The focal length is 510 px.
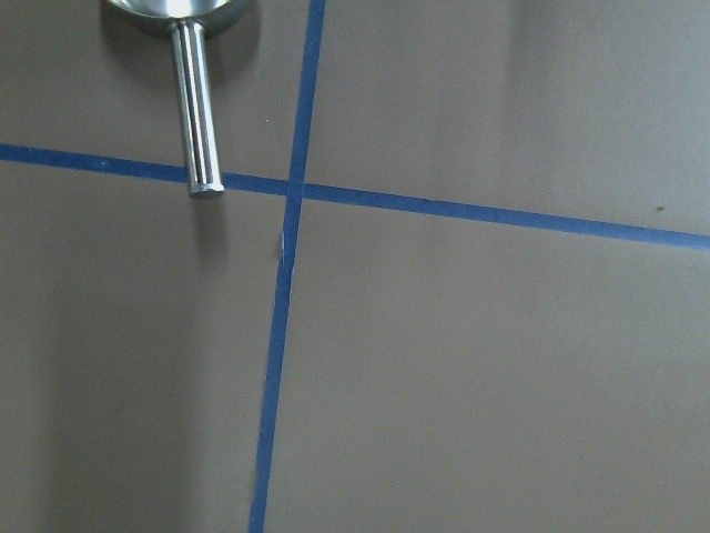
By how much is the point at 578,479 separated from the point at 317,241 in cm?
24.6

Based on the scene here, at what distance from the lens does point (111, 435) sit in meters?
0.317

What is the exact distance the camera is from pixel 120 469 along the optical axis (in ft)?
1.045

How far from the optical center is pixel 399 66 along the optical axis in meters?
0.337

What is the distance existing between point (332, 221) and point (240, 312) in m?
0.083

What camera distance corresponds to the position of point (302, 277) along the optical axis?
13.04 inches

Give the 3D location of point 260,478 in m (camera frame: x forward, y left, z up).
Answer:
(0.330, 0.062, -0.137)

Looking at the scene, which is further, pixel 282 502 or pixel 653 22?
pixel 653 22

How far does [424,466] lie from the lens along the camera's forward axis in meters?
0.344

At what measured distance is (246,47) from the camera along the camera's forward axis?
1.063ft

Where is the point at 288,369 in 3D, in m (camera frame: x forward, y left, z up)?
(0.331, 0.043, -0.067)

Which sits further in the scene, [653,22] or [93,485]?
[653,22]

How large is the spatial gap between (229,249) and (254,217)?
0.085 feet

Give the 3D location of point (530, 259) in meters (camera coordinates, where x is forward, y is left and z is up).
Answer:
(0.351, -0.119, 0.004)

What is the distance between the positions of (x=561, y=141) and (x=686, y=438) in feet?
0.759

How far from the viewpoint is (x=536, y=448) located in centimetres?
35.4

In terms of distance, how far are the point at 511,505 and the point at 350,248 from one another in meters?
0.209

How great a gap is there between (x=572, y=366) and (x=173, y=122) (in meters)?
0.311

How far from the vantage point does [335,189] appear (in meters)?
0.333

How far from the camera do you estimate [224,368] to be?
32.6 centimetres

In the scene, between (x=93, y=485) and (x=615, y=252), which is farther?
(x=615, y=252)
